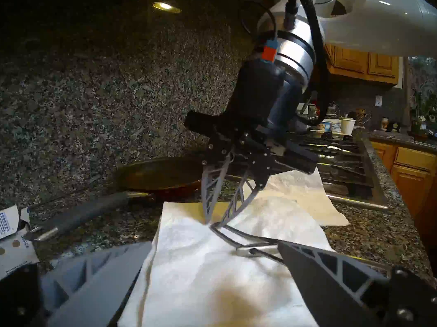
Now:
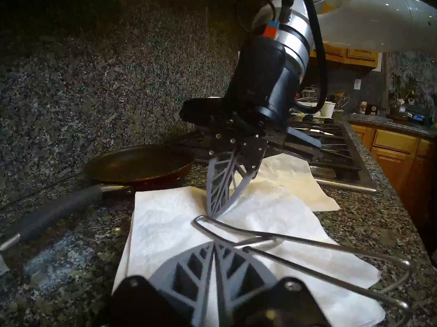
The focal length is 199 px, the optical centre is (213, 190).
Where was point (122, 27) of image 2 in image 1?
[151, 48]
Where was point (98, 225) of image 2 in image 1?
[123, 227]
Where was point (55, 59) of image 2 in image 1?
[89, 75]
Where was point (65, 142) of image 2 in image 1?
[96, 151]
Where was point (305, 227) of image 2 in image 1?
[311, 238]
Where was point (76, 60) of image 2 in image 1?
[108, 78]
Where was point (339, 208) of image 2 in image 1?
[348, 223]
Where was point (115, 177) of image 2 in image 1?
[140, 185]
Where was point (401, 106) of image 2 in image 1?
[422, 123]
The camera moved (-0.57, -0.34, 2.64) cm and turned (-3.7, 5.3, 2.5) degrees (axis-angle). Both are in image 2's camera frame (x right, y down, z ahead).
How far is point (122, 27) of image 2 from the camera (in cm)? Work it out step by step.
In image 1: (151, 48)
Lens distortion: too large to triangulate
Depth by eye ≈ 40.5 cm
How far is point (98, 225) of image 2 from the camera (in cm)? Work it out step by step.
In image 1: (123, 227)
Lens distortion: too large to triangulate
Depth by eye ≈ 25.7 cm
